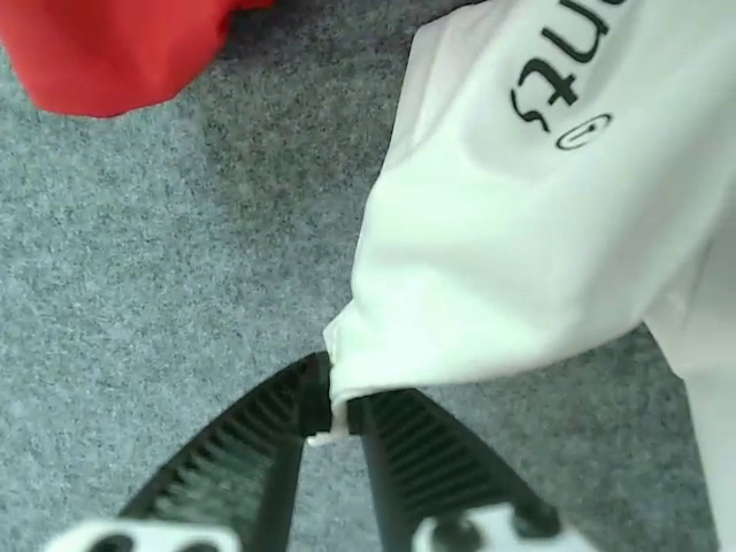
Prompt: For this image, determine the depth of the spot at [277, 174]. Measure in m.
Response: 0.199 m

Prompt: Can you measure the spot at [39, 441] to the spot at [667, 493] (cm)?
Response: 27.7 cm

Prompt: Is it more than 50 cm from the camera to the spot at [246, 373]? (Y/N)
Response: N

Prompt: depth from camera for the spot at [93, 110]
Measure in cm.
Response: 14.3 cm

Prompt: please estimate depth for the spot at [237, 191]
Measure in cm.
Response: 20.4 cm

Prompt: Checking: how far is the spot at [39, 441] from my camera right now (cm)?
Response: 25.6 cm

